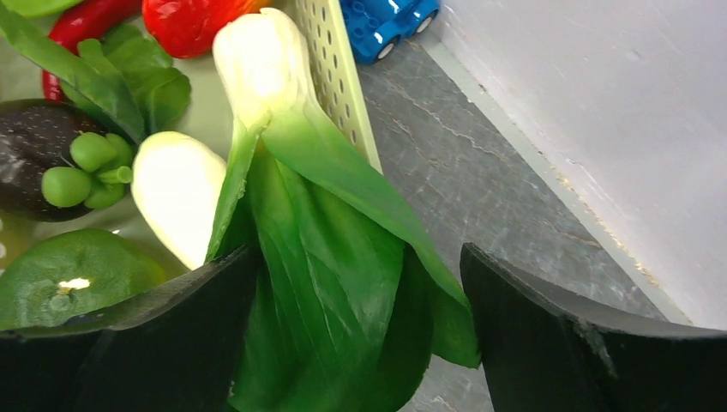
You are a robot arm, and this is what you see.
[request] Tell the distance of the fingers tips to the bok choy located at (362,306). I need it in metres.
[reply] 0.035
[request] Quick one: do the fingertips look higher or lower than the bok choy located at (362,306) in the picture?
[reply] higher
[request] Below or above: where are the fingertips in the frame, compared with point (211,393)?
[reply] above
